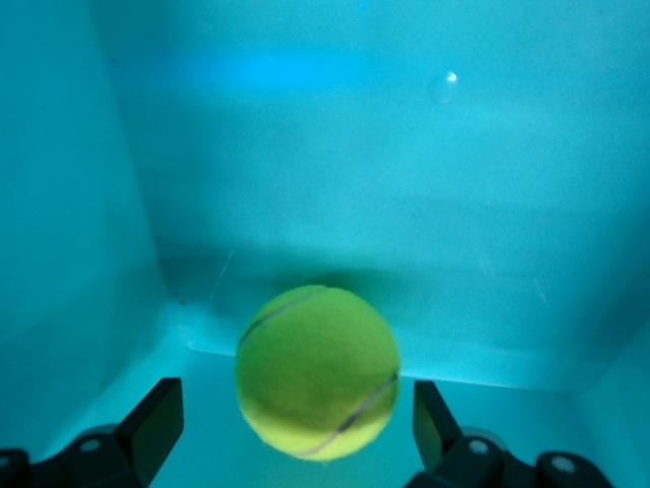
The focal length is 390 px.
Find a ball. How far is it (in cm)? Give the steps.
Position in the image: (317, 361)
Edges: (317, 286), (317, 460)
Size in the image = 460 − 286 = 174 px
Real size ≈ 6.3 cm
Distance from the camera = focal length × real size ÷ size in the image = 390 × 6.3 ÷ 174 = 14.1 cm
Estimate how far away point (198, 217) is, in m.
0.160
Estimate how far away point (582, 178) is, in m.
0.135
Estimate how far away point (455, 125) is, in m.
0.128
